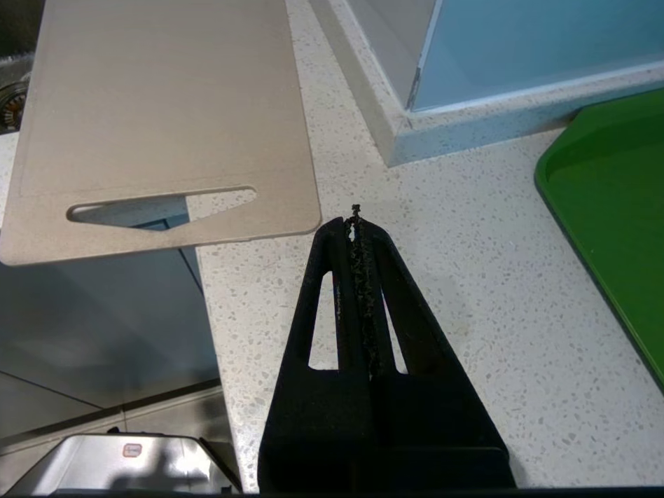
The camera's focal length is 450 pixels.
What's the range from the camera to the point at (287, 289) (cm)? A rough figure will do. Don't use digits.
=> Thirty-four centimetres.
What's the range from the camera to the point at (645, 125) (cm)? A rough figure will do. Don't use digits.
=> Forty-one centimetres.
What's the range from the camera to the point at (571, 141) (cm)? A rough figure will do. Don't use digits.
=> Forty centimetres.
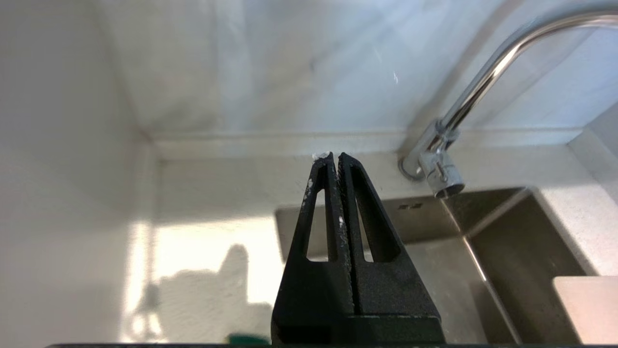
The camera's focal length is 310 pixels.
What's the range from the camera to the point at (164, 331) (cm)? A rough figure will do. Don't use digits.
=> Thirty centimetres.
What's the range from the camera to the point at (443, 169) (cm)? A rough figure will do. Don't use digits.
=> Forty-three centimetres.
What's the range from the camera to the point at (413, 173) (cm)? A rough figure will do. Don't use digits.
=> Forty-nine centimetres.
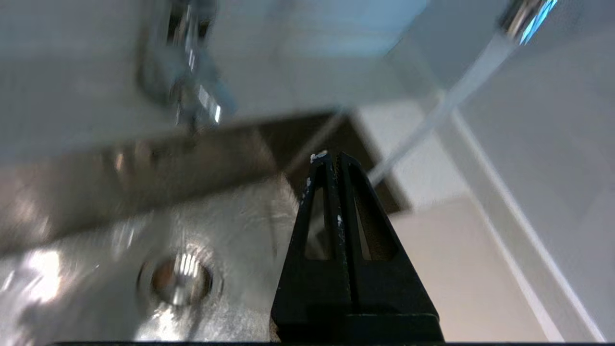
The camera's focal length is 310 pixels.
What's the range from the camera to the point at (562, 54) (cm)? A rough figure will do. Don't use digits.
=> Thirty-seven centimetres.
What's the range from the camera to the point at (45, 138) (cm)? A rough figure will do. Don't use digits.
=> Twenty-six centimetres.
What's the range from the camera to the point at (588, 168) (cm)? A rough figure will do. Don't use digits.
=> Thirty-eight centimetres.
